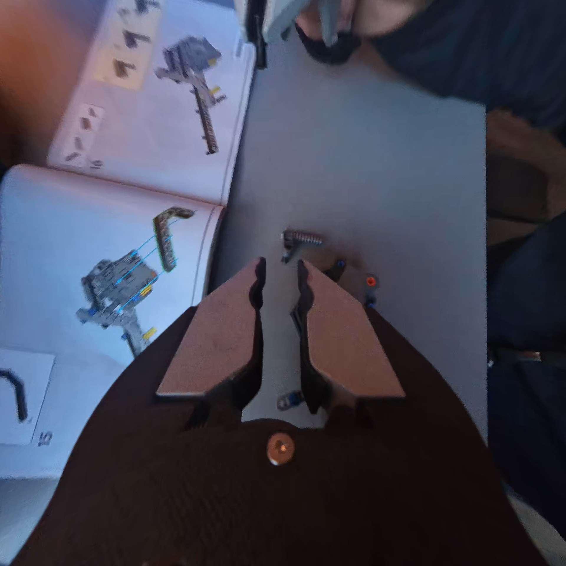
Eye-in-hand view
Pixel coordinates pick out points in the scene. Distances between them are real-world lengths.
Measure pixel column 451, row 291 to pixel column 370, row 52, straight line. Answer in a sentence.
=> The vector from pixel column 451, row 291 to pixel column 370, row 52 has a length of 25.2 cm.
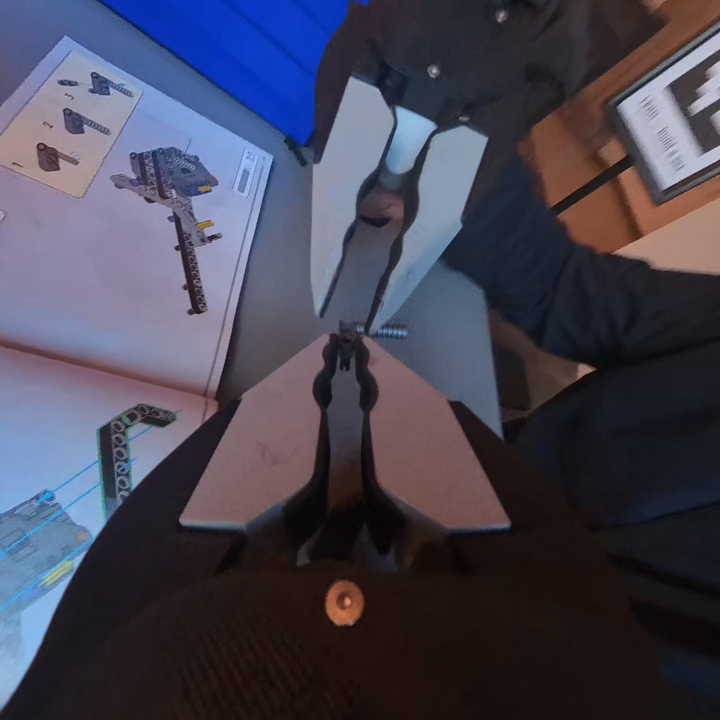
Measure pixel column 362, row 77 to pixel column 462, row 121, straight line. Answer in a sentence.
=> The vector from pixel column 362, row 77 to pixel column 462, row 121 has a length of 4.9 cm.
